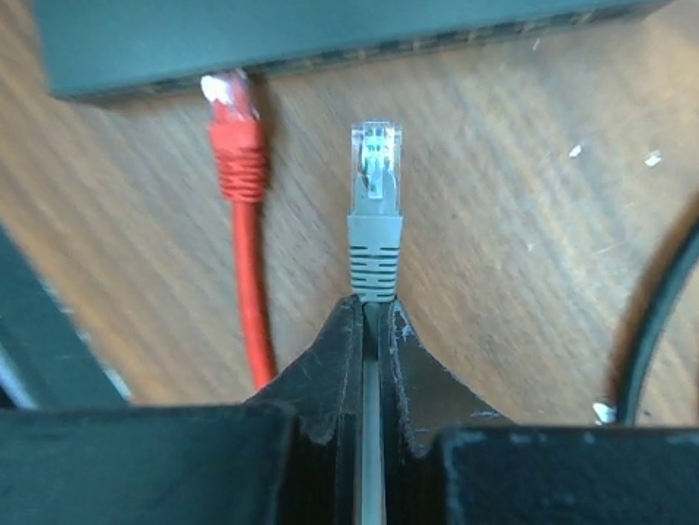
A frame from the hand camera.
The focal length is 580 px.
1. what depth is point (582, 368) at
172mm.
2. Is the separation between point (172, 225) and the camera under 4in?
No.
